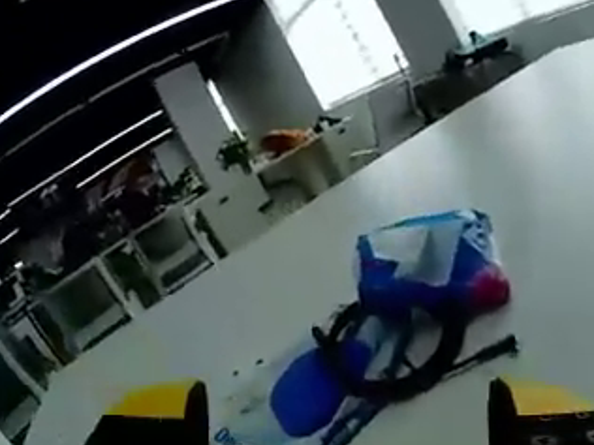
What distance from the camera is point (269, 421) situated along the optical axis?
32.3 centimetres

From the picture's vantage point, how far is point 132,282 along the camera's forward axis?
8.801 ft

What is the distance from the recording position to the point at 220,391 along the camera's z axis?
0.447 meters

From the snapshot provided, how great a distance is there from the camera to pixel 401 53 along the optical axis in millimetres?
3247

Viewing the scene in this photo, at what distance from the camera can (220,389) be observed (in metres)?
0.449

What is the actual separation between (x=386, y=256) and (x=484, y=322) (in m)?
0.107

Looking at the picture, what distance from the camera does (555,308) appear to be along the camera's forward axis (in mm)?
273

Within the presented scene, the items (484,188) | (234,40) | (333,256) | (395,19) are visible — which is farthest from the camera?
(234,40)

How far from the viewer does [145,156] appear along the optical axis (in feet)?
19.276

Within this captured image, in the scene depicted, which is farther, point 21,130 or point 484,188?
point 21,130

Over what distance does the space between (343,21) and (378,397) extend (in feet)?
13.787

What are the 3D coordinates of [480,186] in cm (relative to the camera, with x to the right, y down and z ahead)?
(29.0, -5.5, 58.5)

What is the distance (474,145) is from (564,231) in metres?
0.492

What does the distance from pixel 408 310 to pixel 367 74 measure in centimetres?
398.8

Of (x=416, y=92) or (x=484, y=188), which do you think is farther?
(x=416, y=92)

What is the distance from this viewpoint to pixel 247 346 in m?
0.523

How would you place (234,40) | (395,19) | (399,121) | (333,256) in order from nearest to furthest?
(333,256) → (399,121) → (395,19) → (234,40)

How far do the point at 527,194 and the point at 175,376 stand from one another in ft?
1.851

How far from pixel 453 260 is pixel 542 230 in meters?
0.145

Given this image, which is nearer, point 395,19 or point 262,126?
point 395,19

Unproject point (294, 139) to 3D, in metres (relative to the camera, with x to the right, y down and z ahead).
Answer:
(-0.034, -0.738, 3.536)

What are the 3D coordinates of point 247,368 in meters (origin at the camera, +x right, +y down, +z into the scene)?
(-0.065, 0.179, 0.464)

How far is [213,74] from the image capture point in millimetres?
6404
